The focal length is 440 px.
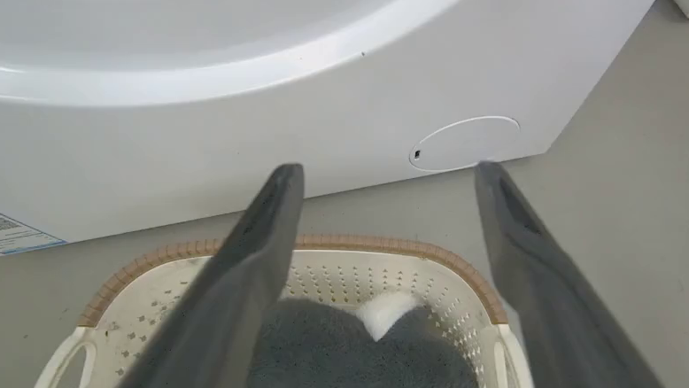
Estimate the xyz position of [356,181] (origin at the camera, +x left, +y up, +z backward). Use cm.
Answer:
(-1.2, 1.4, -46.3)

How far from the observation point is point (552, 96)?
0.360 m

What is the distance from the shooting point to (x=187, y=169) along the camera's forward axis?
384mm

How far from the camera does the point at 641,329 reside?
422 mm

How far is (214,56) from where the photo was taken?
11.23 inches

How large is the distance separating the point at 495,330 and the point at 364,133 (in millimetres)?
185

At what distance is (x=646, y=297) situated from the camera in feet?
1.422

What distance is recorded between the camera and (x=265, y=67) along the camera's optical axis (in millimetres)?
289

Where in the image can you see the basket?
(127,277)

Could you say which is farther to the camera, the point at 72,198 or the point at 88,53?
the point at 72,198

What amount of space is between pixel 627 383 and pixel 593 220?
486 millimetres

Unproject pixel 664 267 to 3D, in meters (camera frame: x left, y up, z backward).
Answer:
(-0.350, -0.083, -0.442)

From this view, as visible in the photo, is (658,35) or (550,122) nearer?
(550,122)

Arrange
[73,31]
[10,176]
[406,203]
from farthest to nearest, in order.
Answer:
[406,203]
[10,176]
[73,31]

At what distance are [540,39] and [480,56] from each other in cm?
4.5

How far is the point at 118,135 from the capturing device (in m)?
0.322

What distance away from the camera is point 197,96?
295 millimetres

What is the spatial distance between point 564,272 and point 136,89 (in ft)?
0.954
